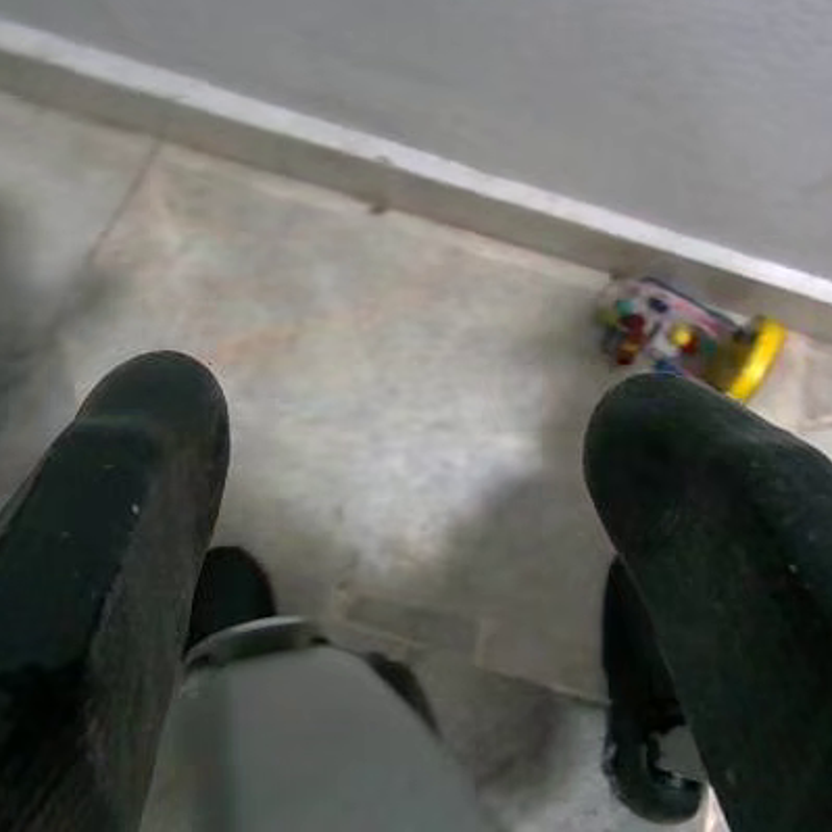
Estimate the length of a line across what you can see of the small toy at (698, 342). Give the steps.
Real size ≈ 13.3 cm
Edge pixels: (599, 309), (771, 366)
Apparent size = √((771 - 599)² + (366 - 309)²) = 181 px
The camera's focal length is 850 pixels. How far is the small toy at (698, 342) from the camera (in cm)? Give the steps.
Depth = focal length · real size / apparent size = 850 · 13.3 / 181 = 62.5 cm
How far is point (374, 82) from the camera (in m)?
0.51
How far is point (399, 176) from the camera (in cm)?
60.7
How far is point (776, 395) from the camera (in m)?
0.69
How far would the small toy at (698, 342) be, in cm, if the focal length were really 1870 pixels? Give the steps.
Depth = focal length · real size / apparent size = 1870 · 13.3 / 181 = 137.4 cm
